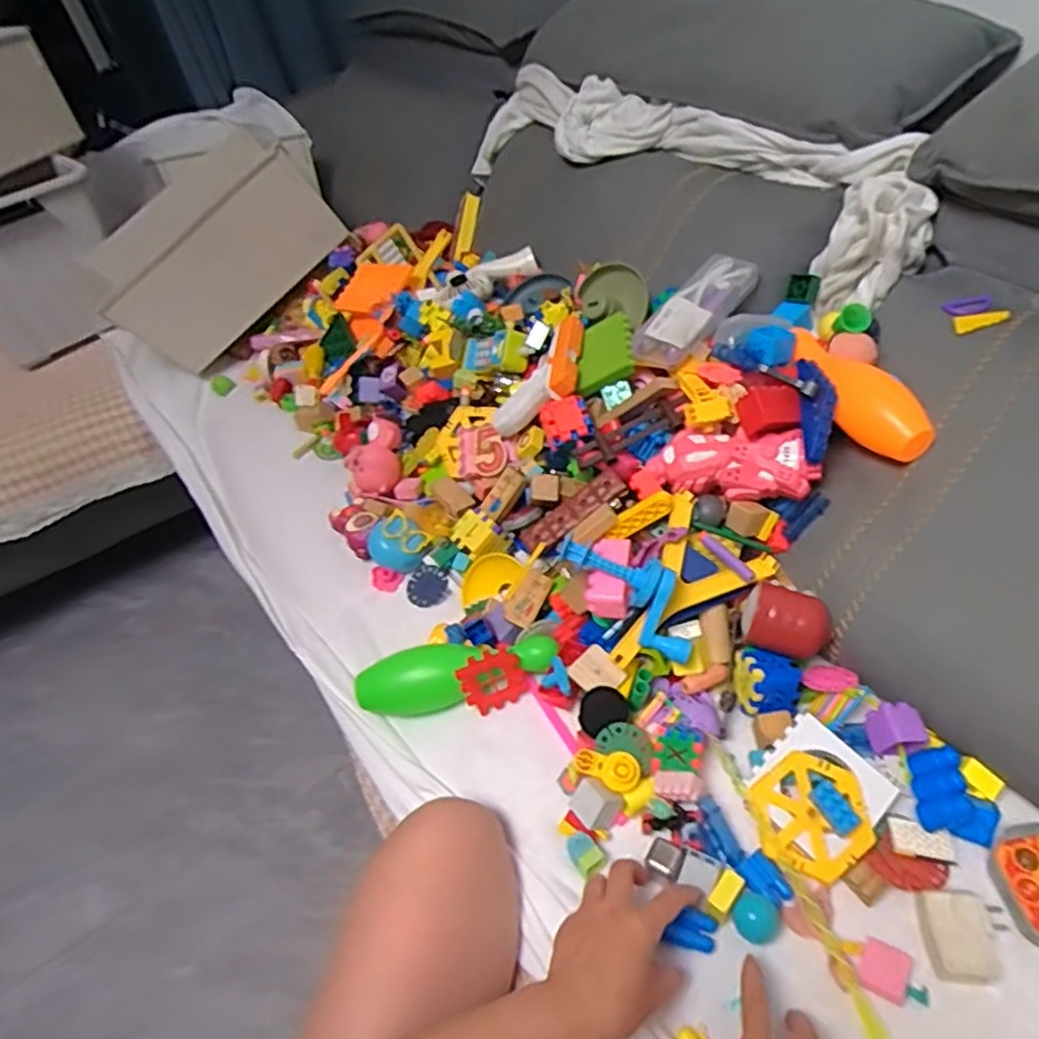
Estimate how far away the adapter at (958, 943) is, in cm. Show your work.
Edge pixels: (959, 891), (959, 983)
Real span: about 6.8 cm
Span in pixels = 983 - 891 = 92 px
Focal length: about 670 px
Distance = focal length * real span / span in pixels = 670 * 6.8 / 92 = 49.5 cm
